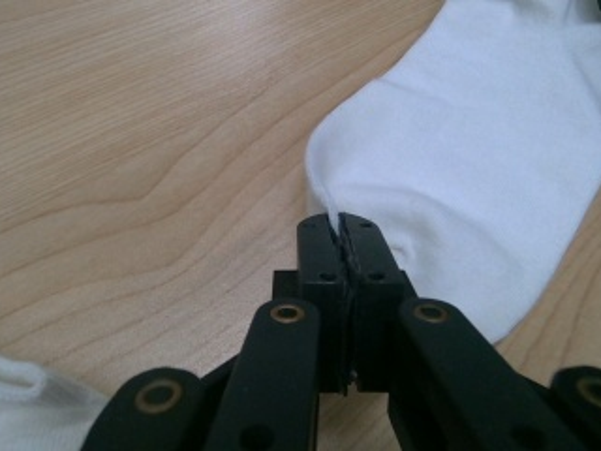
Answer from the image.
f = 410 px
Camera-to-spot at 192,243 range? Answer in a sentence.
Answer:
Measured from the camera, the spot at 192,243 is 0.118 m away.
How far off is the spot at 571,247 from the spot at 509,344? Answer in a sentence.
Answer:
In the real scene, the spot at 509,344 and the spot at 571,247 are separated by 0.040 m, point to point.
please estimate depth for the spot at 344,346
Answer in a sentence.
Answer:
In camera coordinates, the spot at 344,346 has a depth of 0.079 m.
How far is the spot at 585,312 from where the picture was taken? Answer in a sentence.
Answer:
In camera coordinates, the spot at 585,312 has a depth of 0.116 m.
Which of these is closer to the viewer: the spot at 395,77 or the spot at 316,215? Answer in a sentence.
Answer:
Comparing how far the spot at 395,77 and the spot at 316,215 are from the camera, the nearer is the spot at 316,215.
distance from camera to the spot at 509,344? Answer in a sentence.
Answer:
The spot at 509,344 has a depth from the camera of 0.101 m.
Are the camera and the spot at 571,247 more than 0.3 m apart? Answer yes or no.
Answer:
no
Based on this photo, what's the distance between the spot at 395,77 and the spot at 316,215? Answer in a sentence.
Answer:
The real-world distance between the spot at 395,77 and the spot at 316,215 is approximately 0.070 m.
